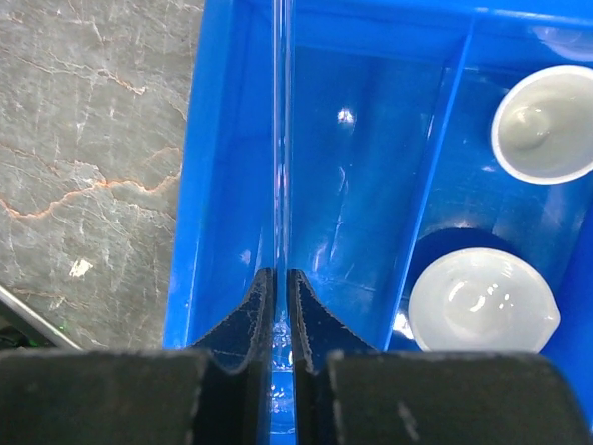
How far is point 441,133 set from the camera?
0.148 metres

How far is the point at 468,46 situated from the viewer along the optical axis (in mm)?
140

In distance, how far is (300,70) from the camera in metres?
0.211

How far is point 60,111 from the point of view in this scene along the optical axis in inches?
9.94

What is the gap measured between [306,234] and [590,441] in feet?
0.648

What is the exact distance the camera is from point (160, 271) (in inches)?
10.16

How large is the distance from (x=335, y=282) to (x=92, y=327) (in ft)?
0.606

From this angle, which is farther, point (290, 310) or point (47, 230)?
point (47, 230)

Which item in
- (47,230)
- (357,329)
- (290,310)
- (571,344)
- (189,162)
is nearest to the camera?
(290,310)

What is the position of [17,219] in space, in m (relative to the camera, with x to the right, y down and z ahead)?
(-0.204, -0.003, 0.277)

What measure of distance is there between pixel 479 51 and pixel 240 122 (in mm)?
102

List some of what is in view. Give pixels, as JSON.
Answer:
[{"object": "thin glass rod", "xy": [281, 134]}]

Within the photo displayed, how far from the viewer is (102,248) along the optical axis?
0.870 feet

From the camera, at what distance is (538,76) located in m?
0.152

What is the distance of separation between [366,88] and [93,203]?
192mm

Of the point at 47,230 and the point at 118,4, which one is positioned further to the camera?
the point at 47,230

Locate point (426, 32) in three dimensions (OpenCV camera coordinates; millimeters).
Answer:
(48, -70, 145)

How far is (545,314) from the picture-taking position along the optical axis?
7.21 inches
